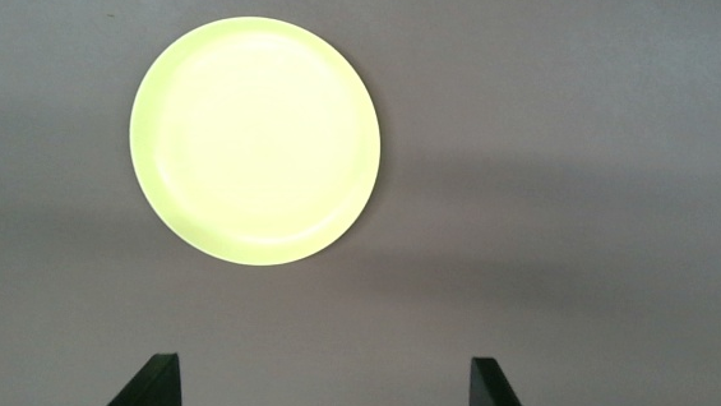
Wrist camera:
How far is the yellow plate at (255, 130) beyond where the jaws currently end, along the gripper axis? Give it in cm. Number only. -> 21.8
The yellow plate, left of the hand or right of it? -> left
